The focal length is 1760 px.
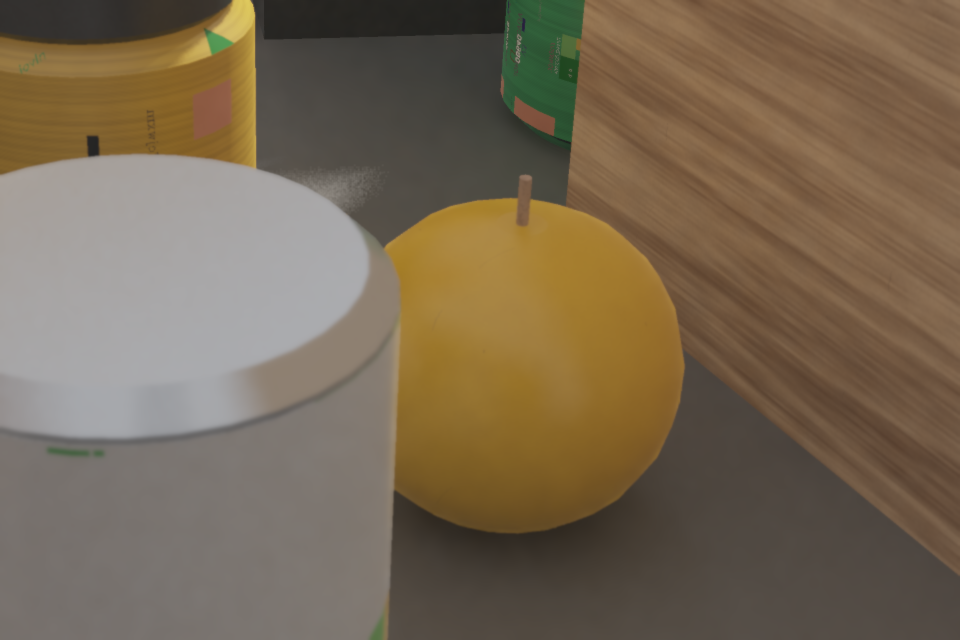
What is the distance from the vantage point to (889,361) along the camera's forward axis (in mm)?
373

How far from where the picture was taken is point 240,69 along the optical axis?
1.262 feet

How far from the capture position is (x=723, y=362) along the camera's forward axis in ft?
1.399

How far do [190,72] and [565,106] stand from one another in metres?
0.177

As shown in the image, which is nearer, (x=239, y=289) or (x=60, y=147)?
(x=239, y=289)

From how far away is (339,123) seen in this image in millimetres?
544

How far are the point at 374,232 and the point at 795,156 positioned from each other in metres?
0.139

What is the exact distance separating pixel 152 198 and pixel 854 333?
0.196 meters

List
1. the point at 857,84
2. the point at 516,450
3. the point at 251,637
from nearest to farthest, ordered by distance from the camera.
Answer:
the point at 251,637, the point at 516,450, the point at 857,84

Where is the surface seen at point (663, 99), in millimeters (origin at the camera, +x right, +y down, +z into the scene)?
(44, -53, 425)

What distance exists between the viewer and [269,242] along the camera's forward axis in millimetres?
221

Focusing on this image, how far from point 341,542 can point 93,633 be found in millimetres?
31

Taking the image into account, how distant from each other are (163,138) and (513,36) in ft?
0.610

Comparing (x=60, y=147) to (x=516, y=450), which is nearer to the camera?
(x=516, y=450)

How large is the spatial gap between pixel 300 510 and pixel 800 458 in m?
0.218

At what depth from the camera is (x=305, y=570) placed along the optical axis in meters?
0.211

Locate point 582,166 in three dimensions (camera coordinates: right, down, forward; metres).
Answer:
(0.027, -0.040, 0.463)

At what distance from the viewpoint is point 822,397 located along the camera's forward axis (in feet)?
1.298

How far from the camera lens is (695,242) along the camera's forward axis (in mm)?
426

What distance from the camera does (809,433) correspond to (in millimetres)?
403

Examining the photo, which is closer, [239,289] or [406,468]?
[239,289]

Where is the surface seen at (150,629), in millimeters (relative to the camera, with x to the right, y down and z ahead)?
(-38, 36, 204)

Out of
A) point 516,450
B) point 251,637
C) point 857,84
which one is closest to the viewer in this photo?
point 251,637
